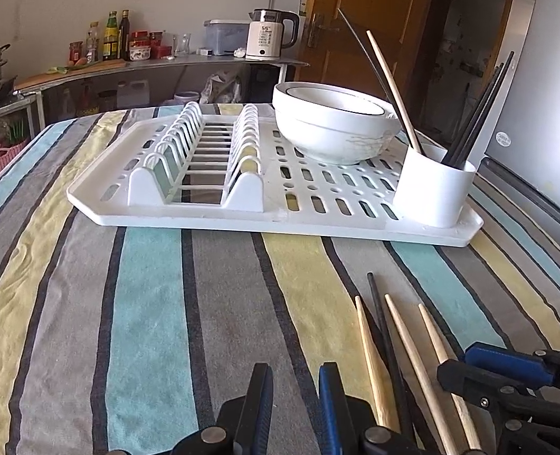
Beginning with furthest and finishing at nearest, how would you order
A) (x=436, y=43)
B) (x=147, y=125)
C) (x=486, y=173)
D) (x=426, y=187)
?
1. (x=436, y=43)
2. (x=486, y=173)
3. (x=147, y=125)
4. (x=426, y=187)

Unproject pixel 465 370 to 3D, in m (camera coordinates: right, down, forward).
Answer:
(0.094, 0.068, 0.132)

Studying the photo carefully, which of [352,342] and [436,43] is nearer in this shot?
[352,342]

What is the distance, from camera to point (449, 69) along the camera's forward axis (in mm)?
3108

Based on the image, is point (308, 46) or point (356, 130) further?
point (308, 46)

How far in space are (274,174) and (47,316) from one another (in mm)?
237

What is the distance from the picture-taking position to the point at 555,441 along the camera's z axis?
0.06 m

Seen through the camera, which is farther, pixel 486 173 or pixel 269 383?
pixel 486 173

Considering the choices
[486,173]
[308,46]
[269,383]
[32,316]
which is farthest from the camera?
[308,46]

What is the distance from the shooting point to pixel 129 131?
0.38 meters

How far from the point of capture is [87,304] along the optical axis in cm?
16.9

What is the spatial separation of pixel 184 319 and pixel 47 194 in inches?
9.10

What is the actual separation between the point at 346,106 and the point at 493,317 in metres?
0.31

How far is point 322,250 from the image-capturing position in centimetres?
24.0

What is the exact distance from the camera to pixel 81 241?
0.22 metres

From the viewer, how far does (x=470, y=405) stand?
140mm

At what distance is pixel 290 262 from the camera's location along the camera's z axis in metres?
0.22

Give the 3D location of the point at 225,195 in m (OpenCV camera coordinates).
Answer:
(-0.045, -0.027, 0.266)

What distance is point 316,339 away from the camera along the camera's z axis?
171 mm

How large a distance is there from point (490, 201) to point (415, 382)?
36.6cm

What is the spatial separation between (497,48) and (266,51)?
7.541 feet

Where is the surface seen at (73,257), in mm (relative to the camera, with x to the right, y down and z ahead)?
(-151, 15, 202)
